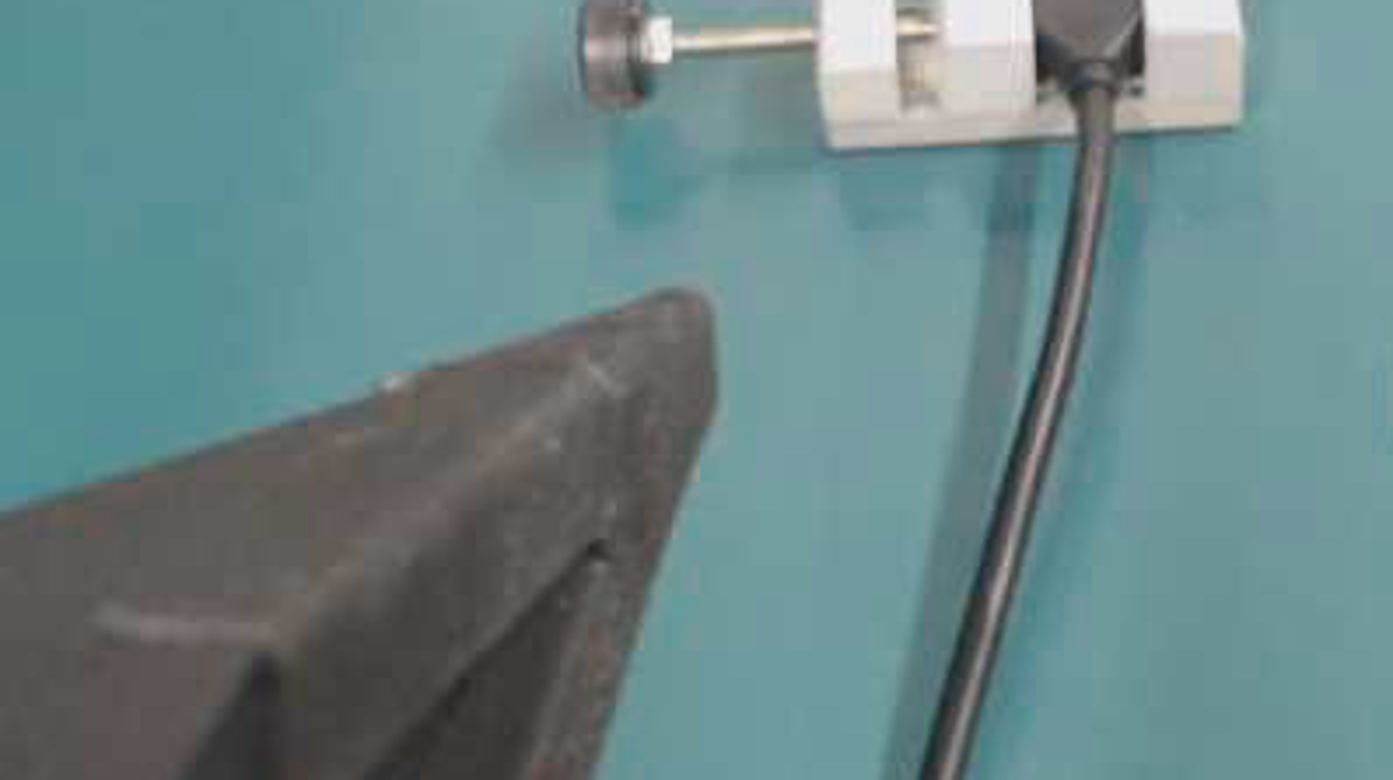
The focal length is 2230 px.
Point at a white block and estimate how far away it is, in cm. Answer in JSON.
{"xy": [985, 12], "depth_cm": 33.9}
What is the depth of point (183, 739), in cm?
8.8
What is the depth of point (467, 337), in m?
0.334
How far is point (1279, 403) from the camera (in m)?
0.319
